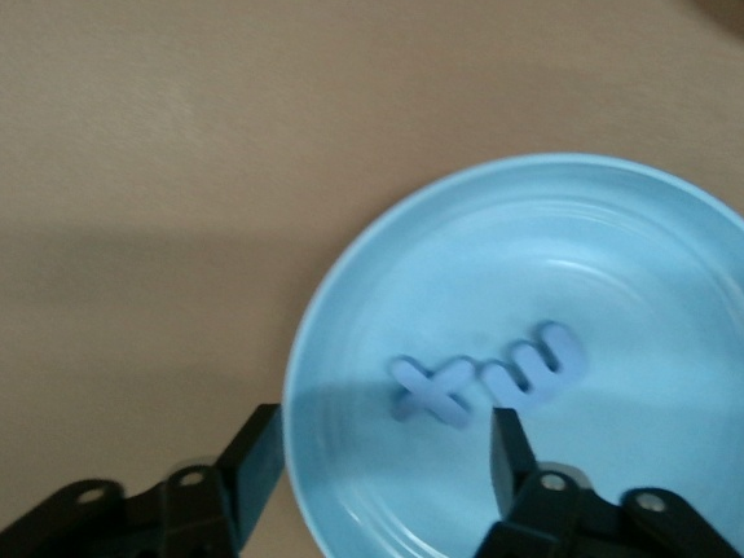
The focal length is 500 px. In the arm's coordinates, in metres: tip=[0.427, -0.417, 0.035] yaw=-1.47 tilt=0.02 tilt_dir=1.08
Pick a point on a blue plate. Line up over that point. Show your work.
Blue plate: pixel (696, 401)
Where the gripper would land: (393, 401)
Error right in the picture ≈ 0.122 m
Error up in the picture ≈ -0.003 m
Picture right, in the arm's axes = (cos(yaw), sin(yaw)) = (cos(-1.47), sin(-1.47)) = (0.101, -0.995)
Picture up, in the arm's axes = (-sin(yaw), cos(yaw)) = (0.995, 0.101)
Move = error right × picture right + error up × picture up = 0.122 × (0.101, -0.995) + (-0.003) × (0.995, 0.101) = (0.009, -0.122) m
Goal = tip + move = (0.427, -0.417) + (0.009, -0.122) = (0.436, -0.539) m
Distance to move = √(0.009² + (-0.122)²) = 0.122 m
Lined up to begin with (within 0.02 m)? 0.122 ≥ 0.02, so no
